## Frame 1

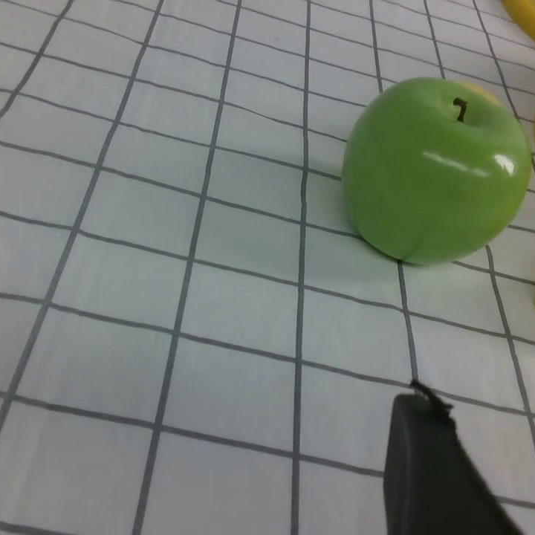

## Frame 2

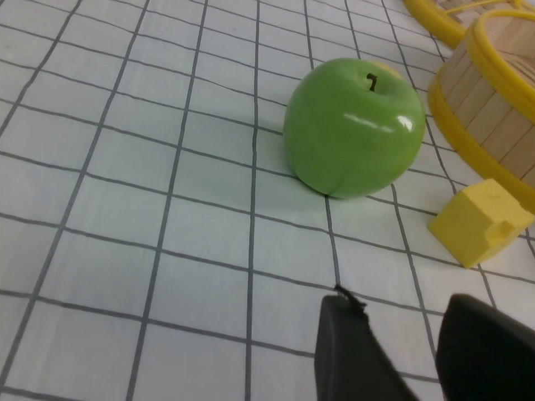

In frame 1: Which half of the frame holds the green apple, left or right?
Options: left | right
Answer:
right
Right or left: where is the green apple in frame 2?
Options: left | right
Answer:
right
